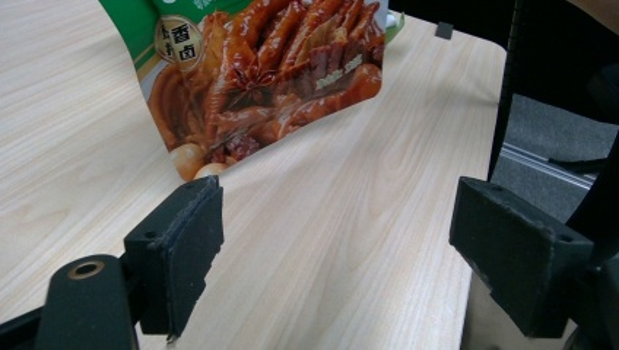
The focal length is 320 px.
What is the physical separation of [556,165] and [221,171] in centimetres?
139.0

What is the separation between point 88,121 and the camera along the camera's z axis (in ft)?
0.80

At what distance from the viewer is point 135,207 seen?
0.20 meters

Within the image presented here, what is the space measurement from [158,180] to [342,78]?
5.97 inches

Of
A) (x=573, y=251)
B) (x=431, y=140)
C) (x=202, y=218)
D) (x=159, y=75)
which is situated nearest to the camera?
(x=573, y=251)

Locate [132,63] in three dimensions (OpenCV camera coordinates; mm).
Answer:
(-169, -107, 300)

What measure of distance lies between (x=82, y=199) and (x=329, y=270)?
0.16 meters

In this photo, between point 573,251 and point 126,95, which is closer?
point 573,251

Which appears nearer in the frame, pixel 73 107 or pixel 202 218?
pixel 202 218

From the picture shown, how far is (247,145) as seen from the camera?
0.22 metres

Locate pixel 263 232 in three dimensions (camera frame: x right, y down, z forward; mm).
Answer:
(-29, 36, 199)

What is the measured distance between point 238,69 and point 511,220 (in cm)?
17.0

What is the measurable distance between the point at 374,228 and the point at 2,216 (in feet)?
0.74

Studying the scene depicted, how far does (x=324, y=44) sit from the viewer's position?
221mm

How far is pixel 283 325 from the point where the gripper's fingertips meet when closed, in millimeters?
91

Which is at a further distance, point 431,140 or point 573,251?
point 431,140

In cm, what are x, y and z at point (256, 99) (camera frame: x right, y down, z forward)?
(-3.6, -5.0, 21.2)

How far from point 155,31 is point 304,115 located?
112 mm

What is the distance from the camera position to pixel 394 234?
20.9 cm

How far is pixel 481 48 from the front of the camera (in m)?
0.40

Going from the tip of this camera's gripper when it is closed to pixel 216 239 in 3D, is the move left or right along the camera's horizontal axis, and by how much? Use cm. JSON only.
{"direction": "left", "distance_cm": 3.8}

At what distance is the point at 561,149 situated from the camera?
4.129 feet

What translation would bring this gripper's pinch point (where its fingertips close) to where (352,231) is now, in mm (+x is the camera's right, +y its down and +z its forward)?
(18, 29, 93)

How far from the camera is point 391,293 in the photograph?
7.19 inches

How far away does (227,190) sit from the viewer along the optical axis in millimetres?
217

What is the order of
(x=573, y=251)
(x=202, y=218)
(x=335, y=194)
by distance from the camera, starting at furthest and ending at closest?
(x=335, y=194)
(x=202, y=218)
(x=573, y=251)

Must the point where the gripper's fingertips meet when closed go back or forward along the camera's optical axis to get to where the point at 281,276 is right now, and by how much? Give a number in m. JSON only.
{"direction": "forward", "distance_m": 0.069}
